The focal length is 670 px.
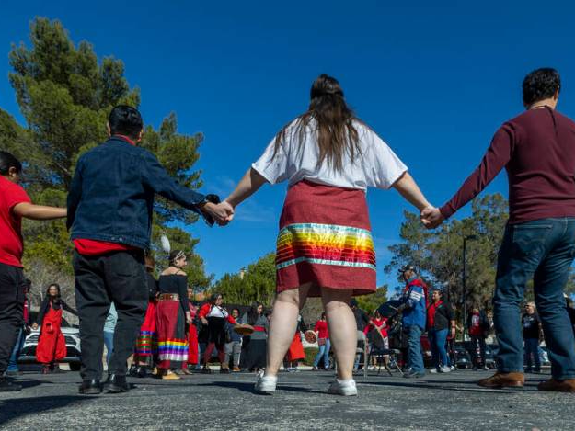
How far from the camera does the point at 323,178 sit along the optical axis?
3662 millimetres

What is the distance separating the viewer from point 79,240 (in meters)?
3.97

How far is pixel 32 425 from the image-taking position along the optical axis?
7.40ft

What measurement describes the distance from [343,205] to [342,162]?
25cm

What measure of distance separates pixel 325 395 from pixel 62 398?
1322mm

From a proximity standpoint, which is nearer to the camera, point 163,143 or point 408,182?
point 408,182

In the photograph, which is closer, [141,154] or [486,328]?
[141,154]

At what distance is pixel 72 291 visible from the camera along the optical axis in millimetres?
32101

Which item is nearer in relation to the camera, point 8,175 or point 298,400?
point 298,400

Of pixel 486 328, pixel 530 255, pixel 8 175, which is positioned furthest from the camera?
pixel 486 328

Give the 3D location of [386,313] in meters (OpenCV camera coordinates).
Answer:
(1.73, 1.71, 11.52)

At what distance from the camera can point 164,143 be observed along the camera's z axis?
3180 centimetres

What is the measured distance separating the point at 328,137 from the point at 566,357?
192 cm

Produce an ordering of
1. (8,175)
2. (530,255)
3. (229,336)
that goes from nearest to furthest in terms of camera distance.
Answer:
(530,255) < (8,175) < (229,336)

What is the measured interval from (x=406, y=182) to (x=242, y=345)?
12.3 metres

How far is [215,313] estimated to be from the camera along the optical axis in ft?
49.4

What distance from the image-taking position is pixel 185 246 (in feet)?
109

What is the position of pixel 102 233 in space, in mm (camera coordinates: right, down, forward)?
(-1069, 107, 3976)

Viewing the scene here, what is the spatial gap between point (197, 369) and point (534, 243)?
39.3 feet

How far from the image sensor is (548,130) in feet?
13.3

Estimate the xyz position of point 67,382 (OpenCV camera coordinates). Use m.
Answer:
(-1.94, 1.48, 6.09)

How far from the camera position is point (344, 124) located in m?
3.83

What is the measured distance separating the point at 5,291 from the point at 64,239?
2732cm
